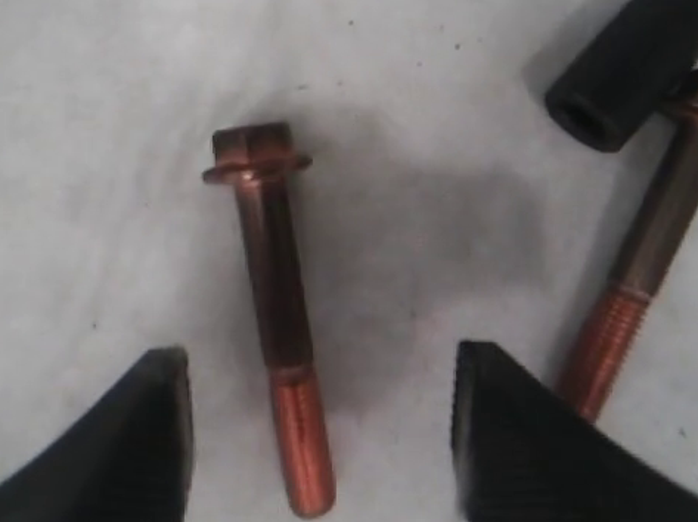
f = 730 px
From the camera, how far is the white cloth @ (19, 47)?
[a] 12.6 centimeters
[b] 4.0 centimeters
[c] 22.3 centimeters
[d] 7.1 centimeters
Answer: a
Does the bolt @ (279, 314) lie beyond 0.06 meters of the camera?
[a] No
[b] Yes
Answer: b
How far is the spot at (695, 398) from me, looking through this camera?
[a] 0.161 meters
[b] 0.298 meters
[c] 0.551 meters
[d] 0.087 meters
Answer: a
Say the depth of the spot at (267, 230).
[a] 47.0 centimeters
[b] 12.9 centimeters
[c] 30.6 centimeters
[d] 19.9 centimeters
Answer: b
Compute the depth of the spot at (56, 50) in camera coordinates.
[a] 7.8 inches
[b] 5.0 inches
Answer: b
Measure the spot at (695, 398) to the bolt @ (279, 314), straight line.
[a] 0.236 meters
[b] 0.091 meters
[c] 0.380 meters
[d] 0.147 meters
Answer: b
